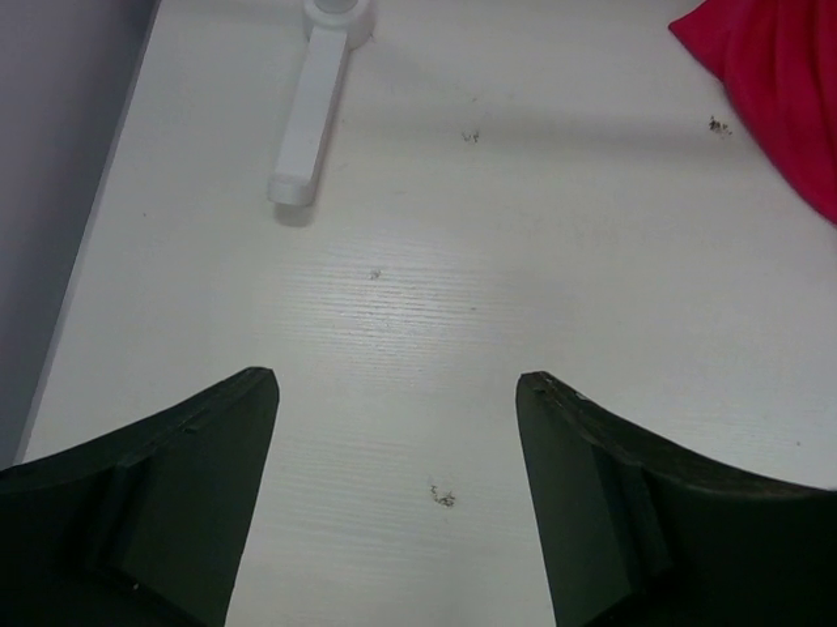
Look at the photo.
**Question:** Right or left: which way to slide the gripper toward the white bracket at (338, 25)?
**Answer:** To reach the white bracket at (338, 25), the hand has to go left.

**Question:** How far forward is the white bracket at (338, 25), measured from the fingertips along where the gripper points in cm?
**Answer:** Only counting the approach direction, the white bracket at (338, 25) is forward of the fingertip plane by 35.9 centimetres.

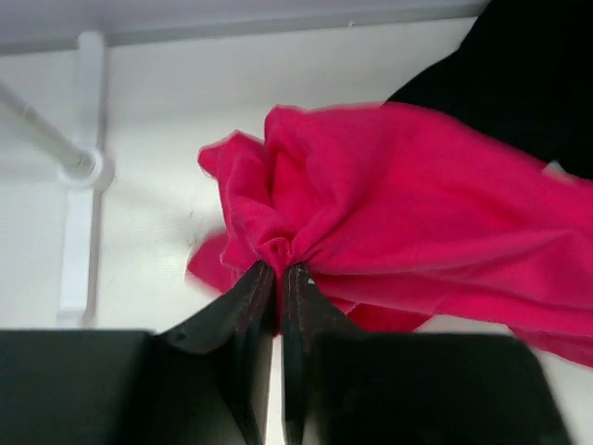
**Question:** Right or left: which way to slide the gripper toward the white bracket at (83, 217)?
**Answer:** To reach the white bracket at (83, 217), the hand has to go left.

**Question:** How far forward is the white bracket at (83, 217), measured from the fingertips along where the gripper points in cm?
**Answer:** Only counting the approach direction, the white bracket at (83, 217) is forward of the fingertip plane by 18.9 centimetres.

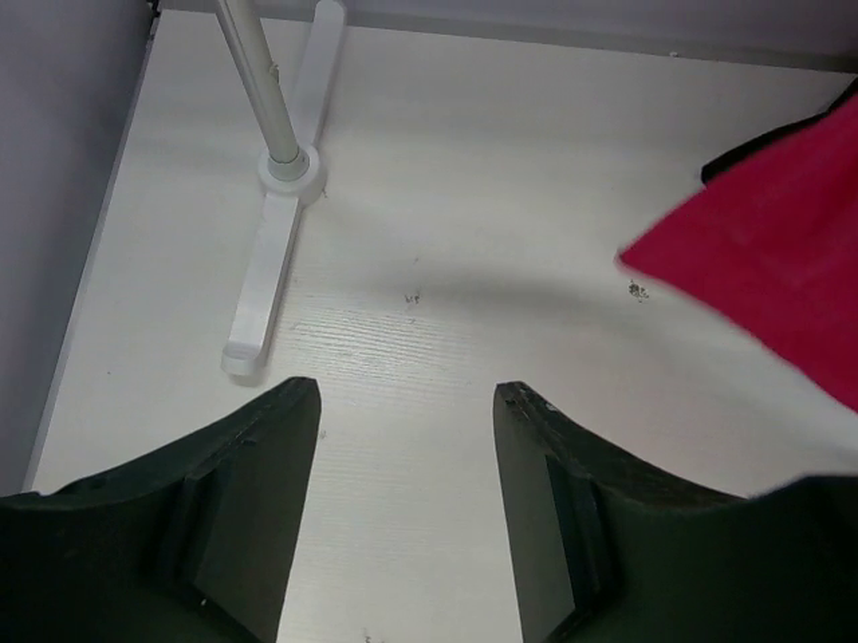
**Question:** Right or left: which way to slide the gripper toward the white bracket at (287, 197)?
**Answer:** To reach the white bracket at (287, 197), the hand has to go left.

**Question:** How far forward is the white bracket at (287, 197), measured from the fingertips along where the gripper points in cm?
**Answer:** Only counting the approach direction, the white bracket at (287, 197) is forward of the fingertip plane by 29.5 centimetres.

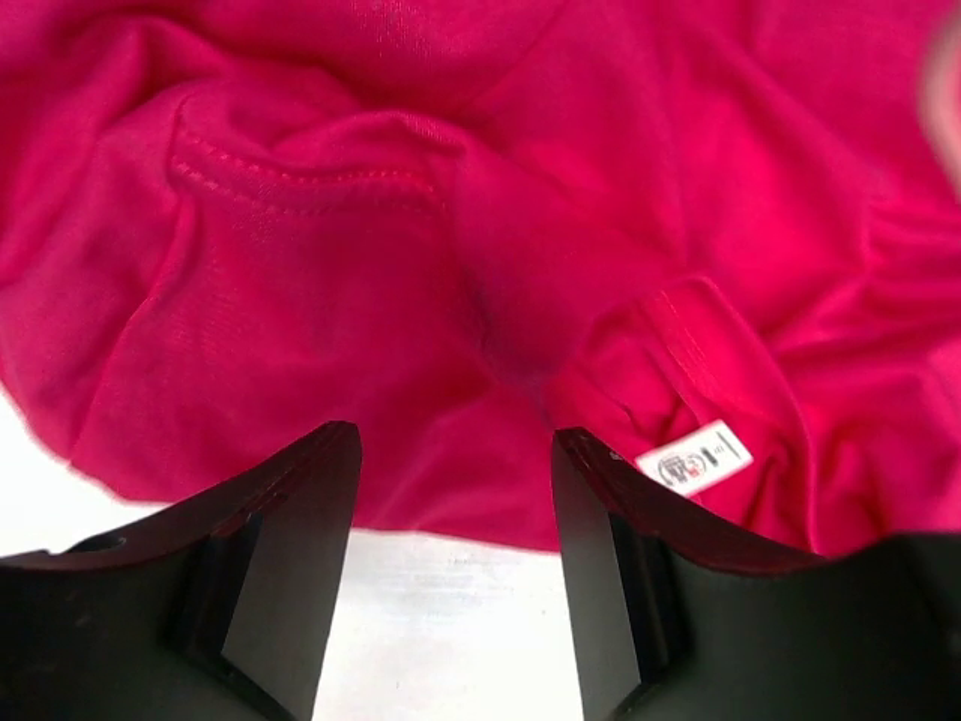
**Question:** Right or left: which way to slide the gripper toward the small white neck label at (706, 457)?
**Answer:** To reach the small white neck label at (706, 457), the hand has to go right.

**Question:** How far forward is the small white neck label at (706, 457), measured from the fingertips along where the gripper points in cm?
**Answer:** Only counting the approach direction, the small white neck label at (706, 457) is forward of the fingertip plane by 2.2 centimetres.

